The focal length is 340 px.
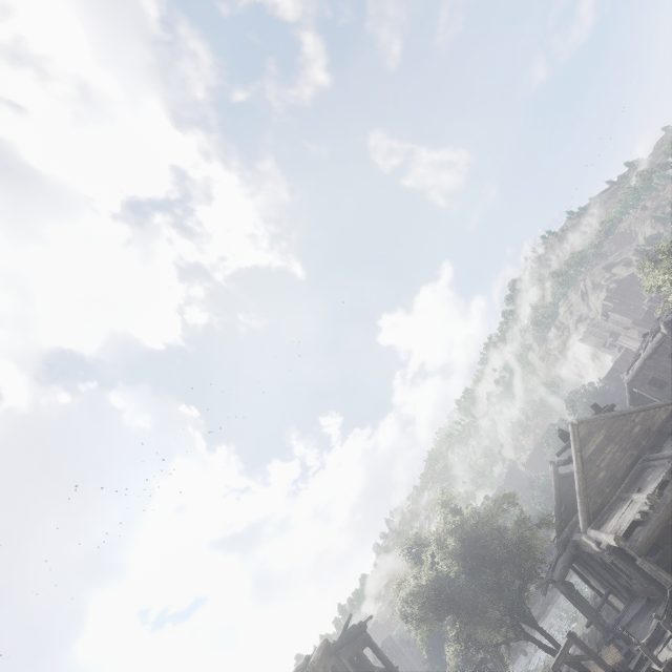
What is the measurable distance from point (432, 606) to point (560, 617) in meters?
32.4

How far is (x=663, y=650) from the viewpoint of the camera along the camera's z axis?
12078 mm

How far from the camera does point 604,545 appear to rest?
1388 centimetres

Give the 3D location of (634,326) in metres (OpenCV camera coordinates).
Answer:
(55.98, -1.87, 62.97)

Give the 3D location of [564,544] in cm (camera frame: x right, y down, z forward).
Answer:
(1286, 1174, 1892)

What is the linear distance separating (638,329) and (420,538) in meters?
63.5

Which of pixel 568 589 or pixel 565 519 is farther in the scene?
pixel 565 519

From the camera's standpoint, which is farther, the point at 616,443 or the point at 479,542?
the point at 479,542

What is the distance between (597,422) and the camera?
57.7ft

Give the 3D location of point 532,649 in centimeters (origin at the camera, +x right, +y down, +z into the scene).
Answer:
(2476, 3941, 4225)

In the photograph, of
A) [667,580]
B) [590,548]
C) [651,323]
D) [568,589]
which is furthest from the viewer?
[651,323]

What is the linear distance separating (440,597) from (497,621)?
3.75m

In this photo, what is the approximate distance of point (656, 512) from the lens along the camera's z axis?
1327 cm

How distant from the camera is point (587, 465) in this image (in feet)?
55.3

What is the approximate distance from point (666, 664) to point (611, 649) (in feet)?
56.4

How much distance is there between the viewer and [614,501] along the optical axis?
15555 mm

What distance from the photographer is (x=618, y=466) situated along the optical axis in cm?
1639

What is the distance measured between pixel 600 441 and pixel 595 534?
4.68 metres

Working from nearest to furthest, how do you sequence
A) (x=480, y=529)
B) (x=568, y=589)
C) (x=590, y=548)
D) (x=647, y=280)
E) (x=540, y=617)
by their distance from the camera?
(x=590, y=548) → (x=568, y=589) → (x=647, y=280) → (x=480, y=529) → (x=540, y=617)

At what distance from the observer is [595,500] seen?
1609 cm

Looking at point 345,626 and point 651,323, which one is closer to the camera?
point 345,626

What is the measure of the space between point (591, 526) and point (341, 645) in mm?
13152

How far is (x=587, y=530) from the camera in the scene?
15.5m
